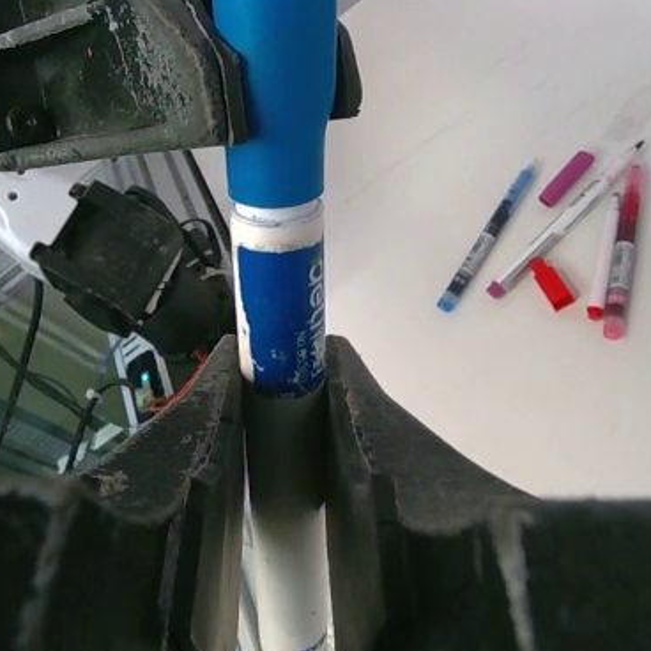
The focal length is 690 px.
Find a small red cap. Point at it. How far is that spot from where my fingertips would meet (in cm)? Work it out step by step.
Where the fingertips would meet: at (288, 345), depth ≈ 14.9 cm
Small red cap: at (561, 294), depth ≈ 39.7 cm
Forward = object depth − fingertip depth = 39.7 − 14.9 = 24.8 cm
Right of the fingertips ≈ 15.4 cm
Down from the fingertips ≈ -0.1 cm
Distance = √(forward² + right² + down²) = √(24.8² + 15.4² + (-0.1)²) = 29.2 cm
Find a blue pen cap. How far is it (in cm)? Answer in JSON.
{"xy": [278, 18], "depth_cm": 8.9}
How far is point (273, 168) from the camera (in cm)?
9.7
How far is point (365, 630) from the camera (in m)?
0.064
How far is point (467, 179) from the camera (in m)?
0.490
